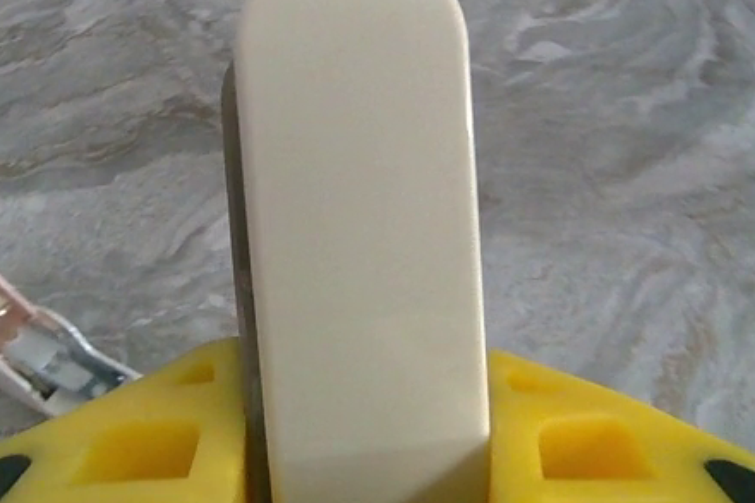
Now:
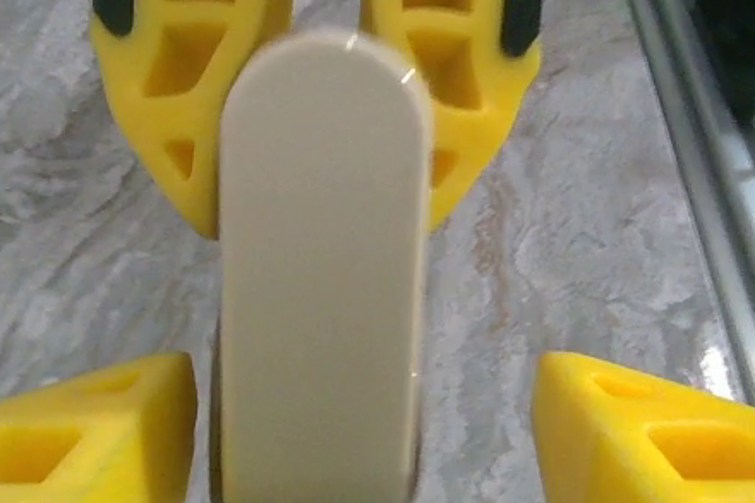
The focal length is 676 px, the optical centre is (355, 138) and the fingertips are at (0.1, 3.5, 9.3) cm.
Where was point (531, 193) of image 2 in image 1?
[732, 352]
